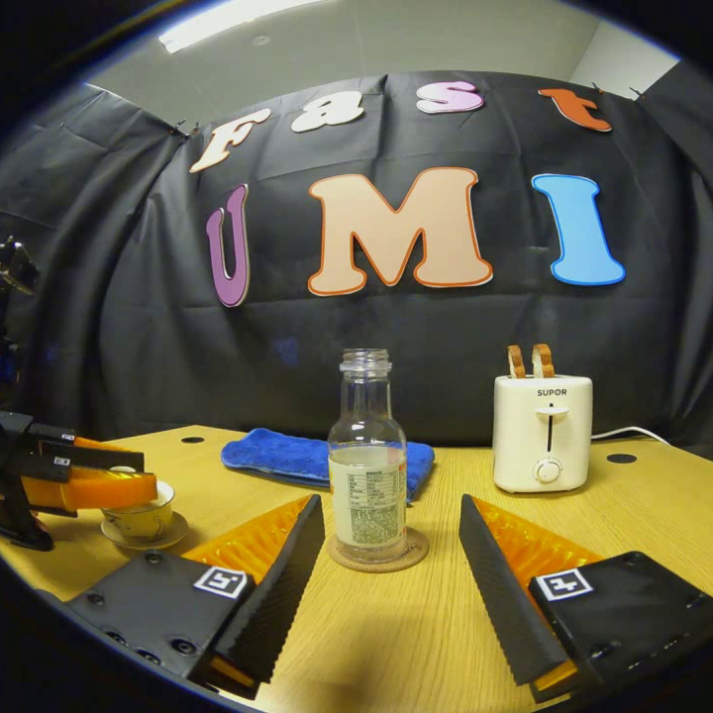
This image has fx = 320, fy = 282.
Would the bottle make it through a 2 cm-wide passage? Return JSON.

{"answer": false}

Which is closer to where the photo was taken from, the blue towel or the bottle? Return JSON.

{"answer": "bottle"}

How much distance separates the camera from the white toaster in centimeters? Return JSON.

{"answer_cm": 34.1}

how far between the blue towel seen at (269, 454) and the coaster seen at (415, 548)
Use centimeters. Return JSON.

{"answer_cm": 28.7}

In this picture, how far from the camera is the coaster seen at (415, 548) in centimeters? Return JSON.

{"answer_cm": 24.2}

